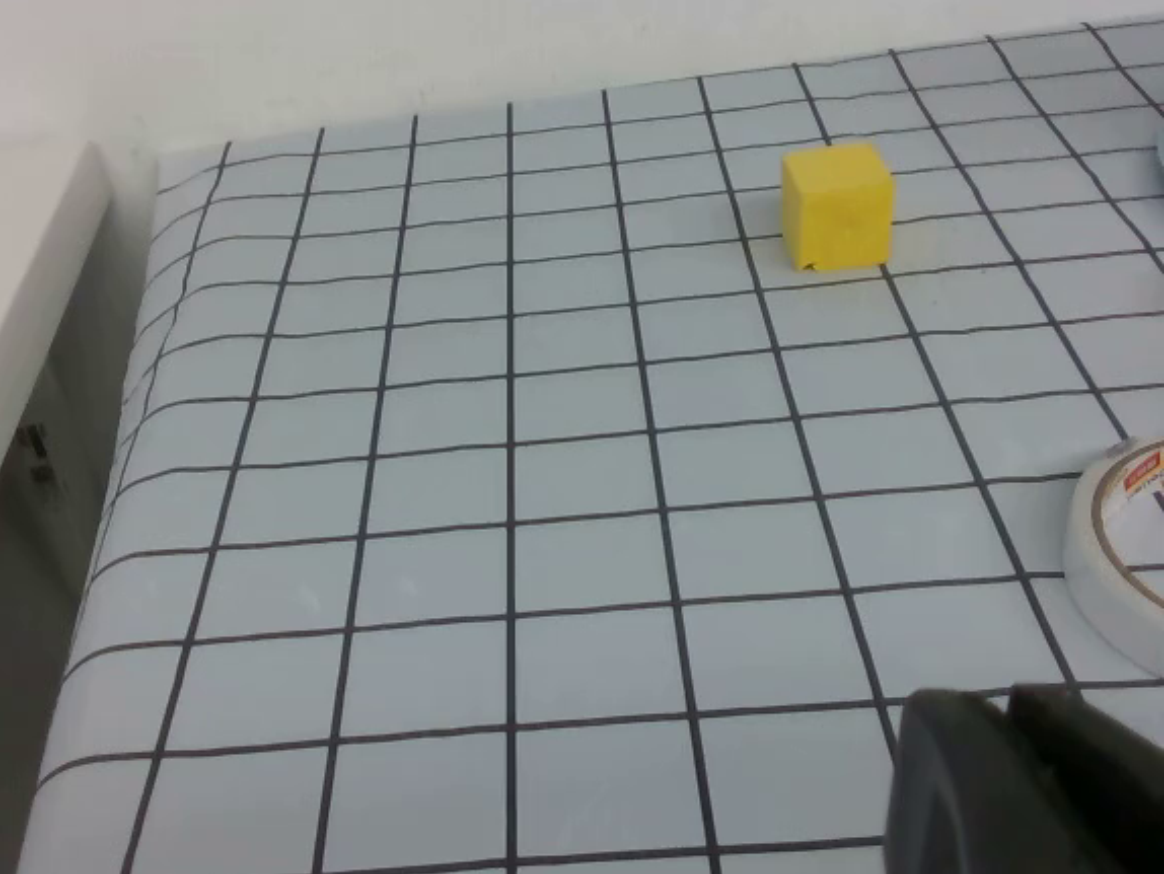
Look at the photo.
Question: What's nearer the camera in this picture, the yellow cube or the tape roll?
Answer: the tape roll

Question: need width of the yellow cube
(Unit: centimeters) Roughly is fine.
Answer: 4 cm

